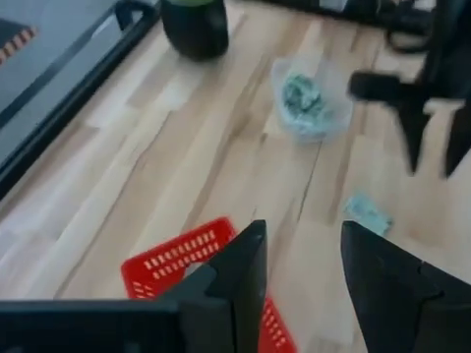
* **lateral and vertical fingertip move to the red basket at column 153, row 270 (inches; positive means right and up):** [-5.4, -5.8]
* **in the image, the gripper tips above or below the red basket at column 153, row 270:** above
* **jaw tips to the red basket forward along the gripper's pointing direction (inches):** 7.1
